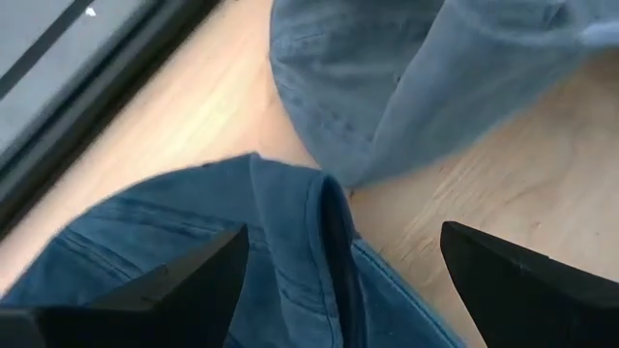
the dark blue hat @ <289, 261> less than 2.3in from the end effector fingertips
(yes/no)

Yes.

